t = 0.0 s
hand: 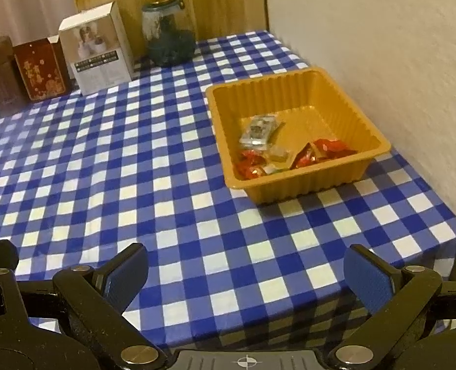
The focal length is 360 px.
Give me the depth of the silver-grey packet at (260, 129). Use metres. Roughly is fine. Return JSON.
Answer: {"answer_m": 0.58}
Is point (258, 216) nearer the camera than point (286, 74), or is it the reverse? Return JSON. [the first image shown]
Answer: {"answer": "point (258, 216)"}
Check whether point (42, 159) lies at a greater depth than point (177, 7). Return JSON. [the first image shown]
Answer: {"answer": false}
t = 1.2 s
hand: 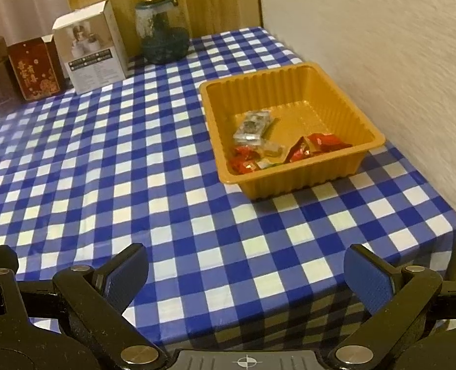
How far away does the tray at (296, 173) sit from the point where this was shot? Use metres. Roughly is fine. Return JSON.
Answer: {"answer_m": 0.45}
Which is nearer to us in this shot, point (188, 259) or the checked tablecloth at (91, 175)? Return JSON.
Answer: {"answer": "point (188, 259)"}
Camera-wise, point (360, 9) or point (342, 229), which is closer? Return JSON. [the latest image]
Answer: {"answer": "point (342, 229)"}
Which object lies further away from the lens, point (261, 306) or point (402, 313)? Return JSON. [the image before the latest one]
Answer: {"answer": "point (261, 306)"}
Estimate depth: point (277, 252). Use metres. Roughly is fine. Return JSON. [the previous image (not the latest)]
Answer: {"answer_m": 0.43}
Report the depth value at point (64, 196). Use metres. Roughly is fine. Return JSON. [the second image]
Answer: {"answer_m": 0.56}
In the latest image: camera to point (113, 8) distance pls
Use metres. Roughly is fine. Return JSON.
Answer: {"answer_m": 0.85}
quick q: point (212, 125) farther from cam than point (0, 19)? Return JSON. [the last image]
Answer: {"answer": false}
